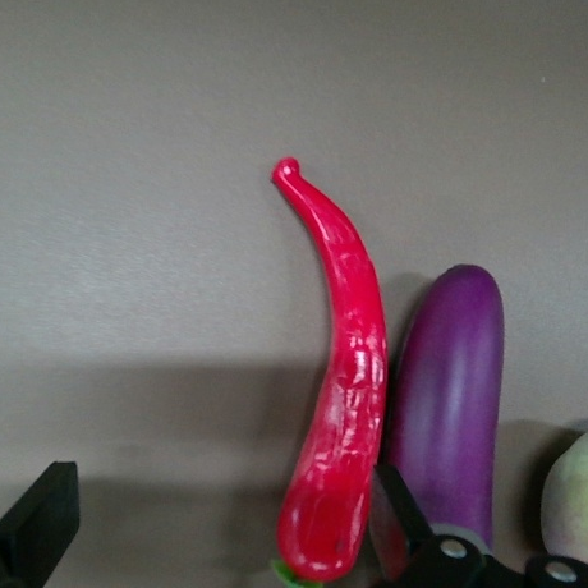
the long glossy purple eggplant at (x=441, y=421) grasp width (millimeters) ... 40
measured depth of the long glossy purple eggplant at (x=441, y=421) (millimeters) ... 183
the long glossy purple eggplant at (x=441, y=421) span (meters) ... 0.10
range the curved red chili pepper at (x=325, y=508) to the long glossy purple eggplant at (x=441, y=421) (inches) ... 2
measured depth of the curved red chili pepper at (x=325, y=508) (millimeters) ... 179
